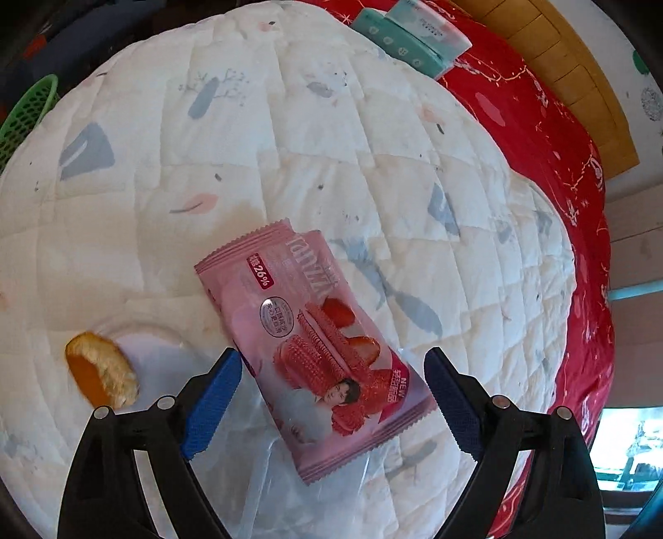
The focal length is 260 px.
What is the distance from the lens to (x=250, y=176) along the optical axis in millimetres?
143

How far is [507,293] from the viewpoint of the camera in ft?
0.776

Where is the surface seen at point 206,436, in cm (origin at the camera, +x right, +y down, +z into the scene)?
(-4.4, 5.4, 7.0)

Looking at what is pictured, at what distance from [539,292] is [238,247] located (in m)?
0.395

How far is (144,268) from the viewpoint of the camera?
112 millimetres

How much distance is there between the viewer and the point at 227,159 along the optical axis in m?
0.137

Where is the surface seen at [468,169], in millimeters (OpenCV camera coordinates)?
(151, -123, 231)

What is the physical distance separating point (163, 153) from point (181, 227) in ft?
0.172

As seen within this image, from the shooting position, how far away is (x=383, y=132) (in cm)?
19.2

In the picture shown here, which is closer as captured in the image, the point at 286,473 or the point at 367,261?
the point at 286,473

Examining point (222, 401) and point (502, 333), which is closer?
point (222, 401)

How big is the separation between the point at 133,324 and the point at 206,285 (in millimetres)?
50

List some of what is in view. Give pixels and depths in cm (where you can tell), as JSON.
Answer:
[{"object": "white quilt", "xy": [289, 137], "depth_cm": 15.8}, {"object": "red-covered bed", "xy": [551, 137]}, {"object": "pink snack wrapper", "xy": [314, 344], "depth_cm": 11.8}]

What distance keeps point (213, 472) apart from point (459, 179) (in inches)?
12.33

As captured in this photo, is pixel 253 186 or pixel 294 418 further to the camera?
pixel 253 186

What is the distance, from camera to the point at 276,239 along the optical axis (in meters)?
0.132

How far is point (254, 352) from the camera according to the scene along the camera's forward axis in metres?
0.117

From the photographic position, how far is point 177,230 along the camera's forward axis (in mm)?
122
